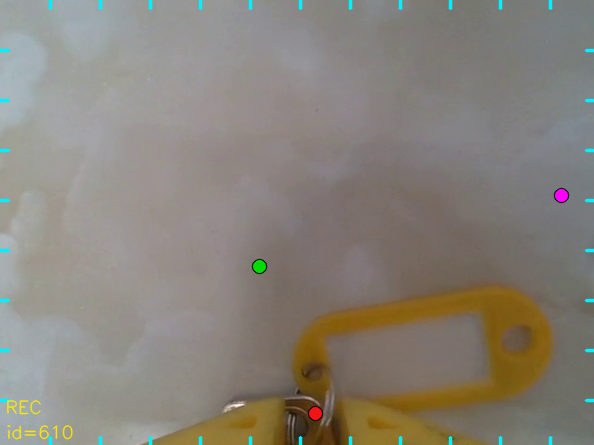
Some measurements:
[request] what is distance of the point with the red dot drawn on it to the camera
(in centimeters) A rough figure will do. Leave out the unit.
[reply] 9
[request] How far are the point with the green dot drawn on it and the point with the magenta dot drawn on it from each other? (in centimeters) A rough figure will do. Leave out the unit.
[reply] 6
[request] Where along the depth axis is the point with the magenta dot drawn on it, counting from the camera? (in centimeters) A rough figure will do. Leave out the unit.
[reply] 8
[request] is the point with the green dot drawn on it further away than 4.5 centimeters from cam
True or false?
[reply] True
